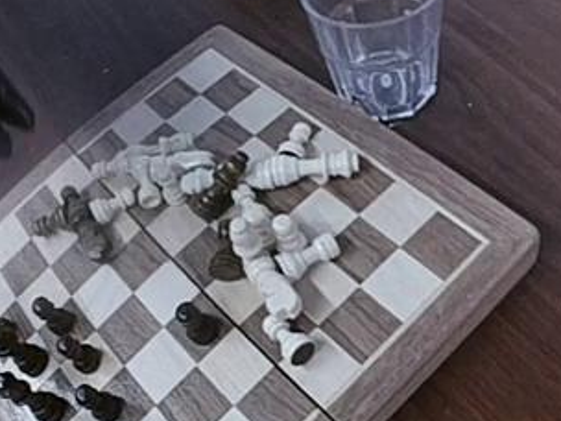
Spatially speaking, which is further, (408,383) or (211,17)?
(211,17)

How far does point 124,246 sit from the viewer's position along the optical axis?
0.364 m

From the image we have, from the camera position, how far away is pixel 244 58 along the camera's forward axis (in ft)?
1.423

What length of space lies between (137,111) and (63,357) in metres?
0.187

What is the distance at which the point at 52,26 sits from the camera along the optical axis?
57.2 centimetres

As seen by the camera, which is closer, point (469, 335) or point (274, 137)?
point (469, 335)

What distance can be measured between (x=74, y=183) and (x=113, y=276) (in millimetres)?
85

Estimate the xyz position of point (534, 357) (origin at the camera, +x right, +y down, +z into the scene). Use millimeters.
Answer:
(128, 74, 294)

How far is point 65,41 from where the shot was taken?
21.67 inches

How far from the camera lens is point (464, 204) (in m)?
0.325

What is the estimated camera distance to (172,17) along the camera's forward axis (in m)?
0.526

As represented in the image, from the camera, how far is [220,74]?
1.408ft

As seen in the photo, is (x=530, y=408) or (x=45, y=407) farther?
(x=45, y=407)

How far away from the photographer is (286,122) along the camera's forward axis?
0.387m

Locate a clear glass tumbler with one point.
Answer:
(373, 30)

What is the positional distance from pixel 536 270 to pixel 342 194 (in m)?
0.115

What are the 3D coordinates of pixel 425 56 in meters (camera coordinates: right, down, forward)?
(0.084, -0.093, 0.360)

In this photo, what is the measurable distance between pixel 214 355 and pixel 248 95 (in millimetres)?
179
